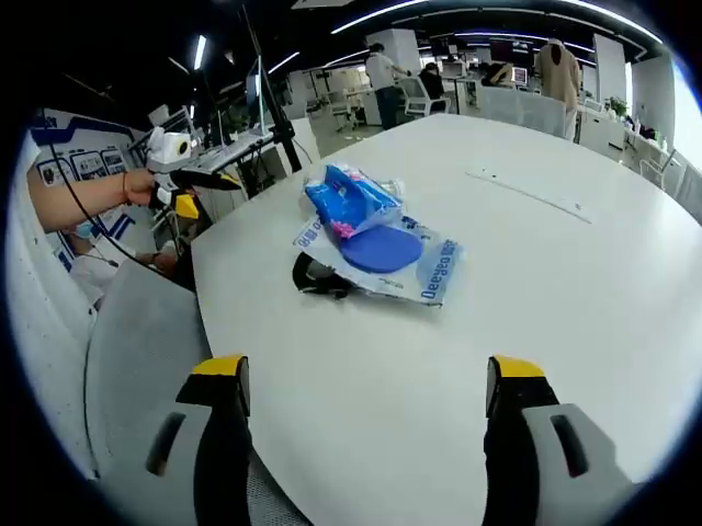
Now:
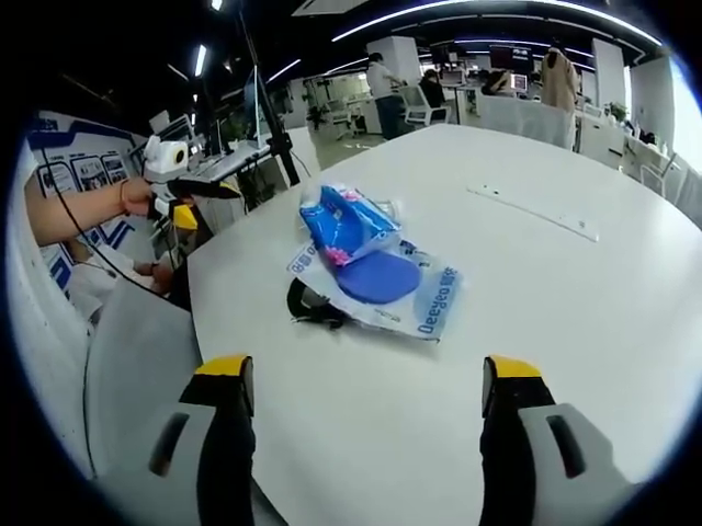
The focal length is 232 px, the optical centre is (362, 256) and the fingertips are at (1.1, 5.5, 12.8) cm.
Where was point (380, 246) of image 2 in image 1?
[383, 221]
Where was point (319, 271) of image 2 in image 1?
[325, 244]
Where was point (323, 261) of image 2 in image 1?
[328, 235]
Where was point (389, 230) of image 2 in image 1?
[392, 206]
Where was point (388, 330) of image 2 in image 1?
[393, 296]
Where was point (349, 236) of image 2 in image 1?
[353, 211]
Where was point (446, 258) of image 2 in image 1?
[446, 232]
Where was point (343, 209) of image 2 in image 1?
[348, 187]
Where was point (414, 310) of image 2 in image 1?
[416, 278]
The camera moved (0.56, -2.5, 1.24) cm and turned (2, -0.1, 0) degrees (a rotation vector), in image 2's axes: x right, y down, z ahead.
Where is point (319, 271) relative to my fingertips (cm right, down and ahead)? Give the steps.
In image 1: (325, 244)
Lens distortion: small
Corrected for the turn = (325, 244) rotated by (-2, 0.1, 0) degrees = (325, 252)
Disparity in y = 252 - 271 = -19 px
Pixels from centre = 252 - 256 = -4 px
Depth = (focal length · move down - pixels from centre · move ahead) / disparity = (232 · (-2.5) - (-4) · 1.24) / (-19) = (-580 - (-4.96)) / (-19) = -575.04 / (-19) = 30.3 cm
Right of the camera = (x - centre x) · depth / focal length = (319 - 362) · 30.3 / 232 = -5.6 cm
Down from the camera = (y - centre y) · depth / focal length = (271 - 256) · 30.3 / 232 = 2.0 cm
Offset = (right, down, depth) - fingertips = (-5.6, 2.0, 30.3) - (1.1, 5.5, 12.8) = (-6.7, -3.5, 17.5) cm
Between the fingers? no
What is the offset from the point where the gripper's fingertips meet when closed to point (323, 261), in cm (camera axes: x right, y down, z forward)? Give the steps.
In image 1: (328, 235)
Lens distortion: small
Corrected for the turn = (328, 235) rotated by (-2, 0.1, 0) degrees = (328, 243)
Disparity in y = 243 - 261 = -18 px
Pixels from centre = 243 - 256 = -13 px
Depth = (focal length · move down - pixels from centre · move ahead) / disparity = (232 · (-2.5) - (-13) · 1.24) / (-18) = (-580 - (-16.12)) / (-18) = -563.88 / (-18) = 31.3 cm
Right of the camera = (x - centre x) · depth / focal length = (323 - 362) · 31.3 / 232 = -5.3 cm
Down from the camera = (y - centre y) · depth / focal length = (261 - 256) · 31.3 / 232 = 0.7 cm
Offset = (right, down, depth) - fingertips = (-5.3, 0.7, 31.3) - (1.1, 5.5, 12.8) = (-6.4, -4.8, 18.5) cm
Between the fingers? no
